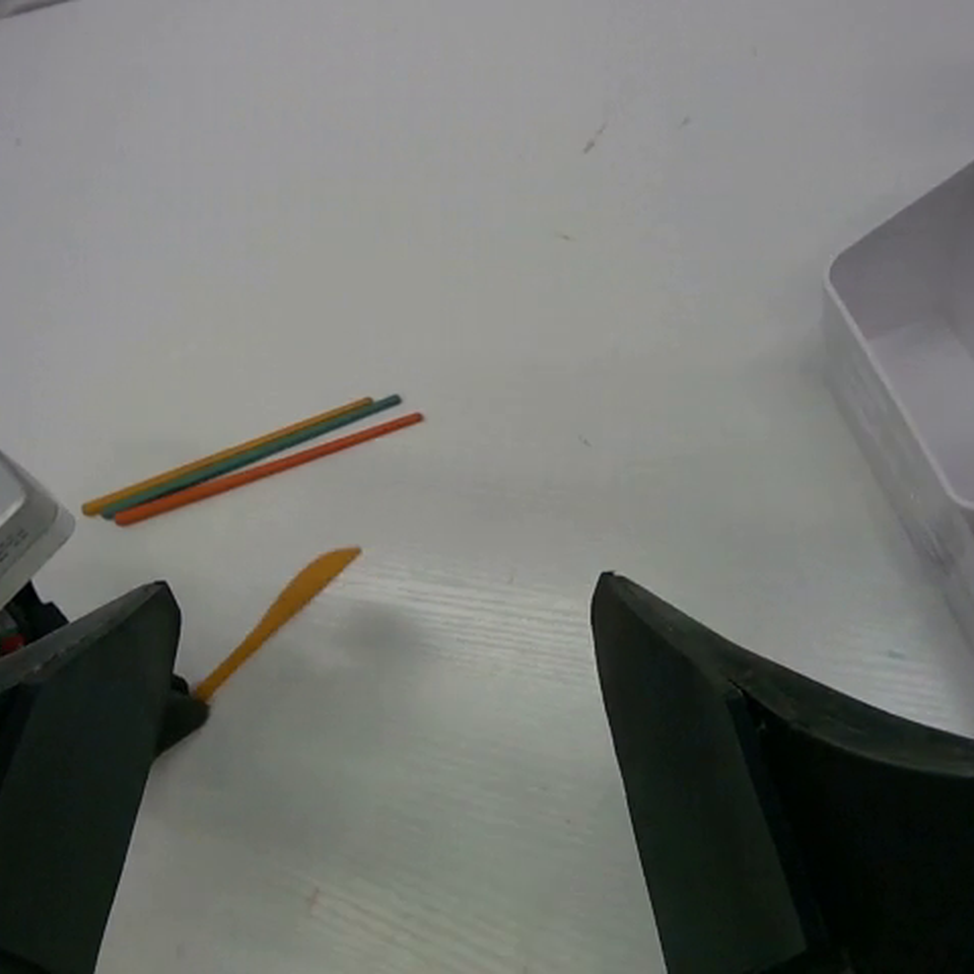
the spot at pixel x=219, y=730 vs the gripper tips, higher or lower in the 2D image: Lower
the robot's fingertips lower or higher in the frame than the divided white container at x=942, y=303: Lower
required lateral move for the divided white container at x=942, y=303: Right
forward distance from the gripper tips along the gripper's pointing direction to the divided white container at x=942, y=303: 156 mm
